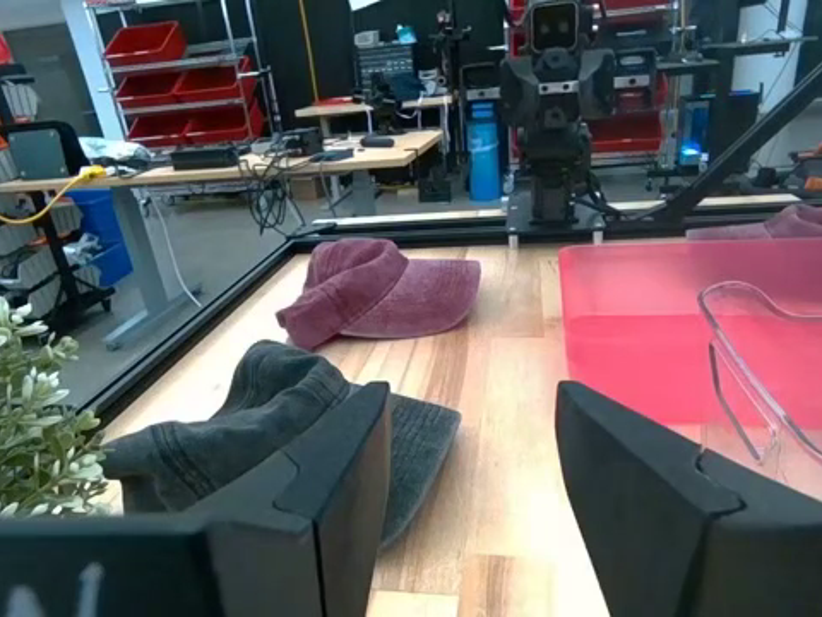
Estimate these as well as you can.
Is the pixel column number of the dark cap @ (271, 388) lower than that of the image's centre column?
Yes
From the camera's view, which way should the gripper move to get away from the maroon cap @ (379, 292): right or left?
Right
From the camera's perspective, should a hand pushing the maroon cap @ (379, 292) sideways away from the gripper start on its right or left side?
Right
Pulling the dark cap @ (271, 388) toward the side edge of the photo it's farthest from: left or right?
Right
